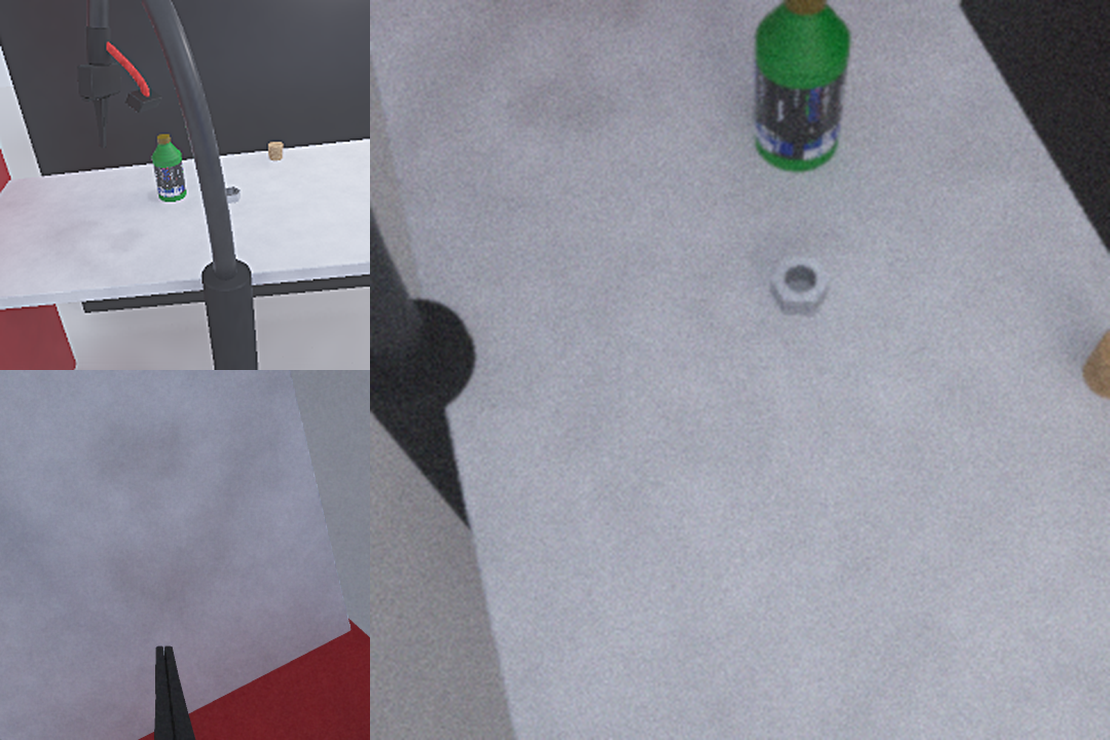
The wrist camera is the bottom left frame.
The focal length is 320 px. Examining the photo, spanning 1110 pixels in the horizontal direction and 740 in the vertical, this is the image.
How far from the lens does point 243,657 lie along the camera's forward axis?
47.0 cm

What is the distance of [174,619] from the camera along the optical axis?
394 millimetres

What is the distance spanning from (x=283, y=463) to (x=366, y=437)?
1184 millimetres

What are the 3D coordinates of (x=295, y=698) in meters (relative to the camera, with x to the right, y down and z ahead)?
(0.149, 0.199, 0.463)

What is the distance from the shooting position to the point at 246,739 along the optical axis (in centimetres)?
44.6

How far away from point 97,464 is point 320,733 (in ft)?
1.368

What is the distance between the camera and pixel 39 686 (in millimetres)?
386

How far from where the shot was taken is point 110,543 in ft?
1.038

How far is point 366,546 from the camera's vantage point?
1.600 m

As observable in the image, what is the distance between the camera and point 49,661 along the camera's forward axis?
36.9cm

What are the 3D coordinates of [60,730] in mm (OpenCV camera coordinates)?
(-182, 254, 438)

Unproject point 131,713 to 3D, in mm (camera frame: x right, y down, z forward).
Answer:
(-81, 236, 464)

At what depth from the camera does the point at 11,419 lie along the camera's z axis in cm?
23.7

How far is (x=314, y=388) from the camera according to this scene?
1.139 meters

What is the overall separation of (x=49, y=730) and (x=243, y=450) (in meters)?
0.446

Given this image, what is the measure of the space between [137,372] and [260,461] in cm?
14.4
